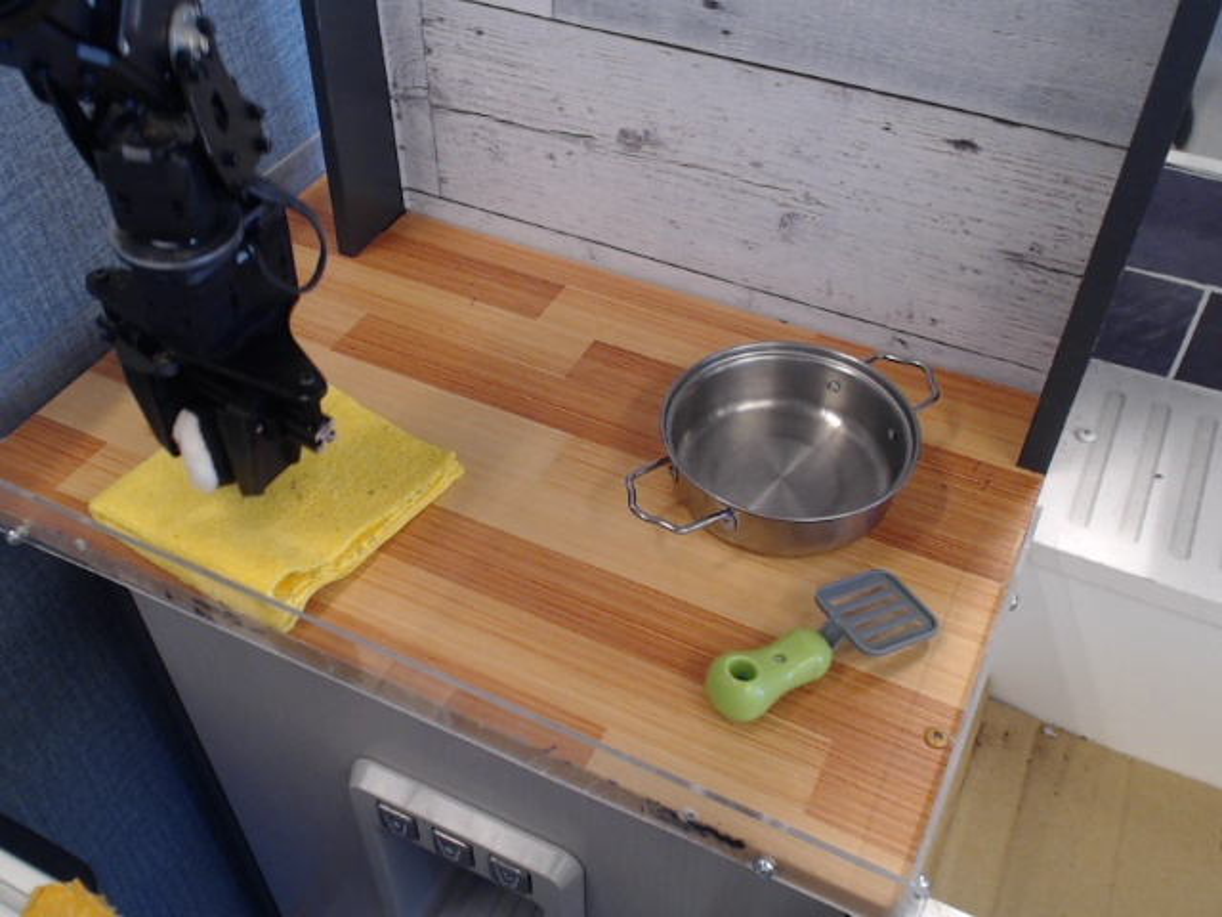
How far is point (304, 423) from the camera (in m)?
0.40
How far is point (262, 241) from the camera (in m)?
0.38
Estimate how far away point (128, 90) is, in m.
0.30
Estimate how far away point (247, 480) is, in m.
0.43
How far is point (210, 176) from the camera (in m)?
0.35
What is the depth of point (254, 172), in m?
0.37
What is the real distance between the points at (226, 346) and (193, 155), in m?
0.07
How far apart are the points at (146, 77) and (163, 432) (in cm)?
17.6
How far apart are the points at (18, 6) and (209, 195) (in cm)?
11.5
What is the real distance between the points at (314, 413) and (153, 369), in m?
0.07
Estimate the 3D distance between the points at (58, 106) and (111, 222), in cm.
4.6
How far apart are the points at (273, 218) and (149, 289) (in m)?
0.05
